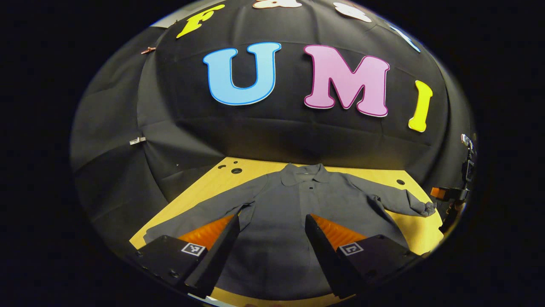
- How far is the surface at column 372, row 179 from where the picture was taken (millimetres)? Tell me briefly.
- It's roughly 498 millimeters from the lens.
- With the surface at column 262, row 225 as zero, what's the depth of the surface at column 326, row 146 (millimetres)? Tell me briefly.
- Close to 238 millimeters.
- Along the viewing direction, how far away is the surface at column 218, row 107 (millimetres)? Tell me briefly.
- 548 millimeters or so.
- depth of the surface at column 307, row 63
I need it in millimetres. Tell me briefly.
- I'd estimate 367 millimeters.
- Q: distance between the surface at column 372, row 179 and the surface at column 357, row 147 (millimetres)? Tell me briefly.
- About 186 millimeters apart.
- Estimate the camera's range to the surface at column 188, row 182. I need it in millimetres. Tell me briefly.
- Estimated at 716 millimeters.
- how far away is the surface at column 357, row 147 from the camera in this shot
I need it in millimetres. Tell me briefly.
- Maybe 532 millimeters.
